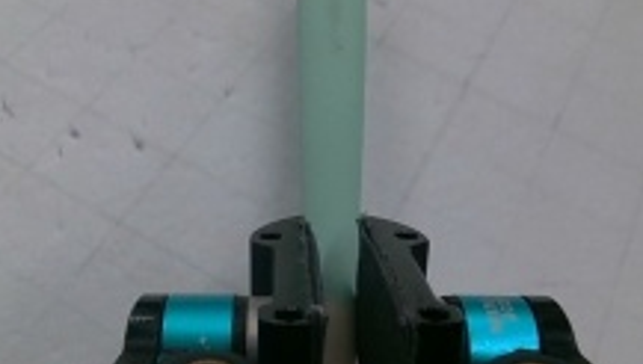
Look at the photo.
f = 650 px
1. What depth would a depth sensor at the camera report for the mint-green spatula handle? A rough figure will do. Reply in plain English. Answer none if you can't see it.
The estimated depth of the mint-green spatula handle from the camera is 12 cm.
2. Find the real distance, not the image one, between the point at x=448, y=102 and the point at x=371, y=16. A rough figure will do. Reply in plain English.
Going straight from the point at x=448, y=102 to the point at x=371, y=16 covers 3 cm.
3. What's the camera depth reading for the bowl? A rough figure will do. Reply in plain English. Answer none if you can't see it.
none
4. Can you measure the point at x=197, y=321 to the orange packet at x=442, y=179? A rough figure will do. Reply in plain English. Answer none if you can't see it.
none
